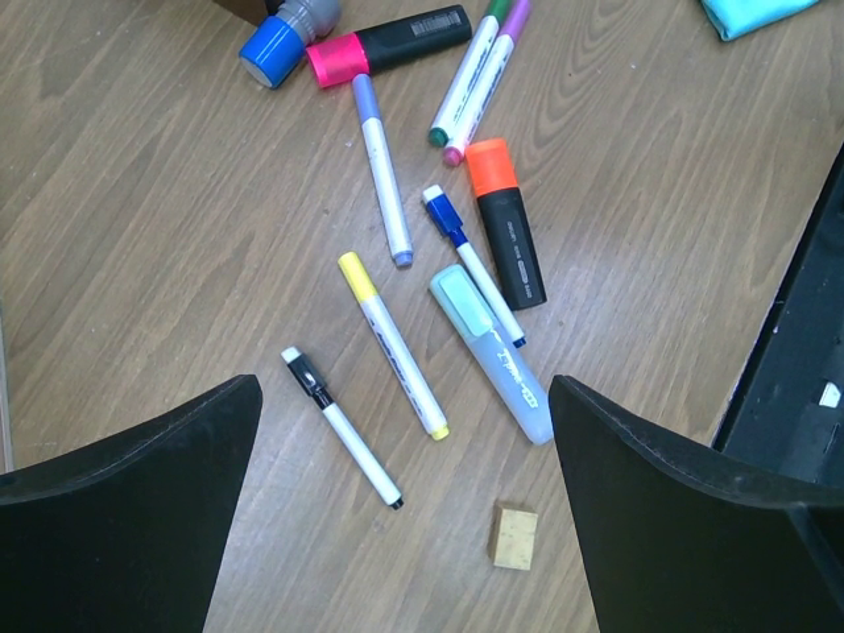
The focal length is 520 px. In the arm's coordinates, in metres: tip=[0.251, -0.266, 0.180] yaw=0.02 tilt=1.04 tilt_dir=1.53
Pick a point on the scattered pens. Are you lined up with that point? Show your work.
Scattered pens: pixel (393, 347)
Spot straight below the gripper: (391, 398)
Gap right in the image ~ 0.002 m
Gap up in the image ~ 0.029 m
Image right, in the arm's axes = (cos(yaw), sin(yaw)) = (cos(0.02), sin(0.02)) = (1.000, 0.020)
Image up, in the arm's axes = (-sin(yaw), cos(yaw)) = (-0.020, 1.000)
Move = gap right * image right + gap up * image up = 0.002 * (1.000, 0.020) + 0.029 * (-0.020, 1.000) = (0.001, 0.029) m
Goal = tip + move = (0.251, -0.266) + (0.001, 0.029) = (0.252, -0.237) m
Distance to move = sqrt(0.001**2 + 0.029**2) = 0.029 m
Lined up (within 0.02 m)? 0.029 >= 0.02, so no
